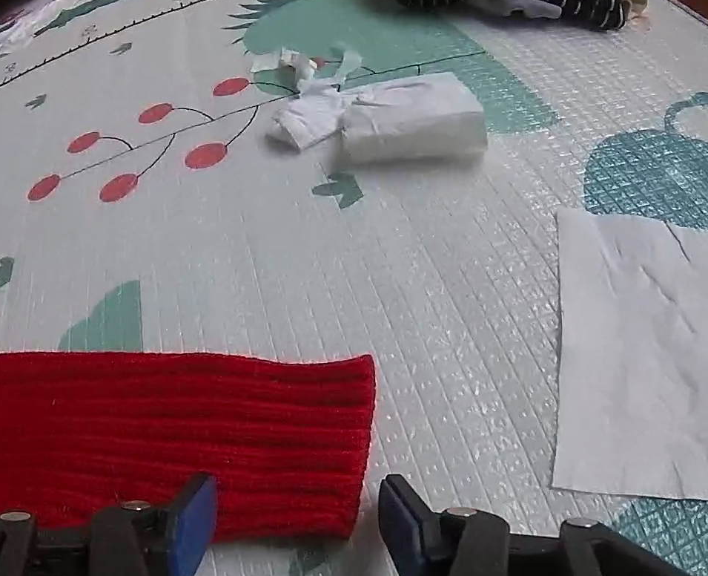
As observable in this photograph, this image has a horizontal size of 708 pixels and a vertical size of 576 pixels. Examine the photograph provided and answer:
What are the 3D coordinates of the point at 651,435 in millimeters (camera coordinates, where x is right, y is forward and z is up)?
(98, 156, -44)

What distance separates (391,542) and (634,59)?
0.343m

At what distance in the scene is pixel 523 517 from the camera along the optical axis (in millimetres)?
146

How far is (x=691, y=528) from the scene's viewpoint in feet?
0.438

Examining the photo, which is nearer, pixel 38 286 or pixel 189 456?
pixel 189 456

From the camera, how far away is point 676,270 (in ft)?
0.649

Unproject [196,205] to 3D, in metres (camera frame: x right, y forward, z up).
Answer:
(-0.075, 0.258, 0.041)

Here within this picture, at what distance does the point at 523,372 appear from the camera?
0.585ft

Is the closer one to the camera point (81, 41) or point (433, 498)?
point (433, 498)

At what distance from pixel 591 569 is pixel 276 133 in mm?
264

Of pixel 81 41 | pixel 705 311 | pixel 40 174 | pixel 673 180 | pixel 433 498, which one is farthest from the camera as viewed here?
pixel 81 41

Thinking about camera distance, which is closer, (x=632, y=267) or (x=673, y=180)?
(x=632, y=267)

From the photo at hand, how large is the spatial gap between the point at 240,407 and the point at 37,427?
8.0 cm

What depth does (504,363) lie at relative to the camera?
18.2 centimetres

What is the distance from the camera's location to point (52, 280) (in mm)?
241

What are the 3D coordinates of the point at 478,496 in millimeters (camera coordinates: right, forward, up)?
(38, 152, -60)

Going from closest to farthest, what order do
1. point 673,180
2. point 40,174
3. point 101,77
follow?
point 673,180 < point 40,174 < point 101,77

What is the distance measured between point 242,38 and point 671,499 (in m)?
0.398

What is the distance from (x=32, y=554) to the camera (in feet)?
0.230

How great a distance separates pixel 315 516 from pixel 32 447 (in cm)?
10.7

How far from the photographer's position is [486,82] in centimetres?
30.1

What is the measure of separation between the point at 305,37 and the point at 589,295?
0.280m

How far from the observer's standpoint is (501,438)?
6.47 inches
